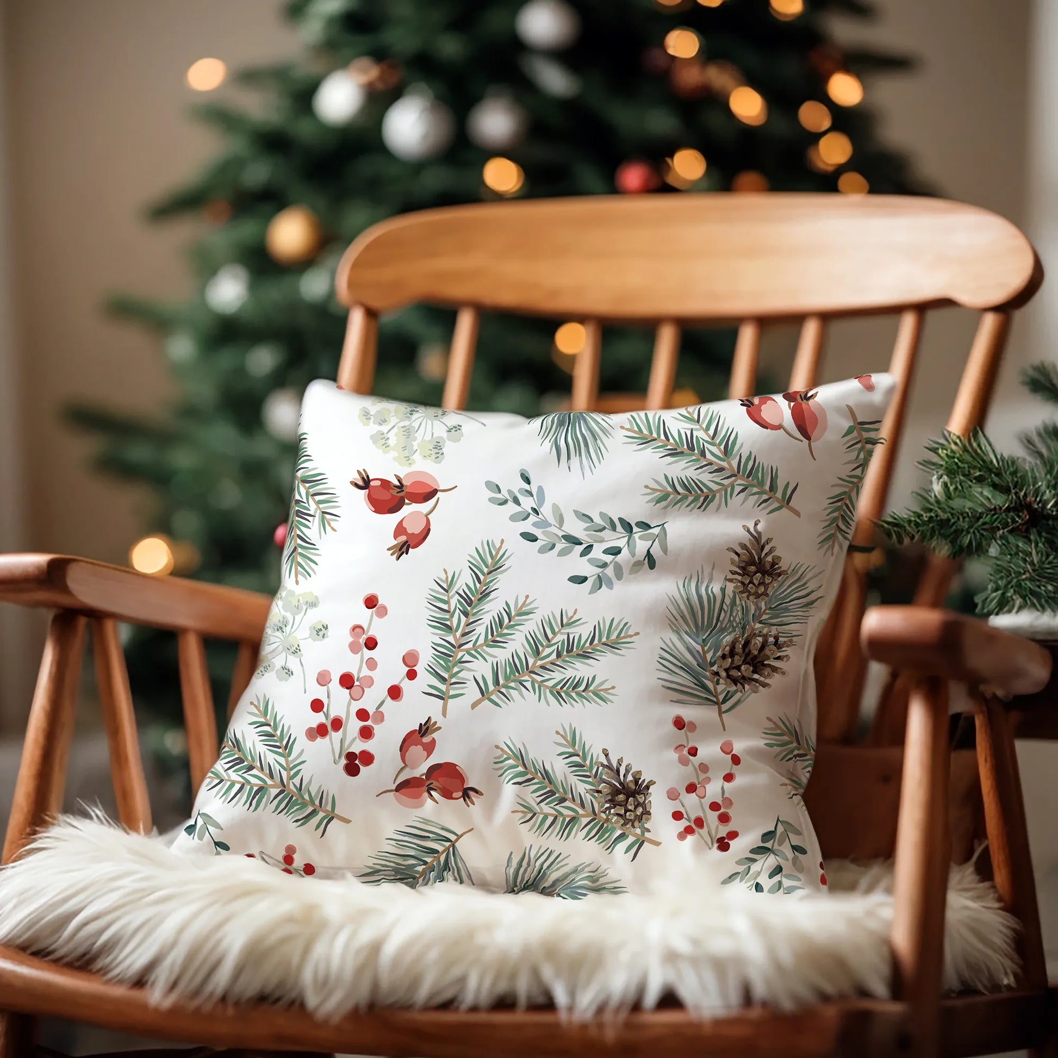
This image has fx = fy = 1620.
direct distance the wooden spindle at (1009, 835)–the white ornament ball at (418, 127) - 4 feet
3D distance between the point at (2, 92) and the botanical print pillow at (547, 646) - 6 feet
the chair backrest at (712, 289) / the point at (641, 16) distance - 2 feet
camera proximity the white ornament ball at (418, 127) vs the wooden spindle at (1009, 835) - the wooden spindle
depth reading for the botanical print pillow at (547, 646) - 4 feet
measured depth of the chair backrest at (712, 289) - 5 feet
the point at (314, 447) z-depth - 4 feet
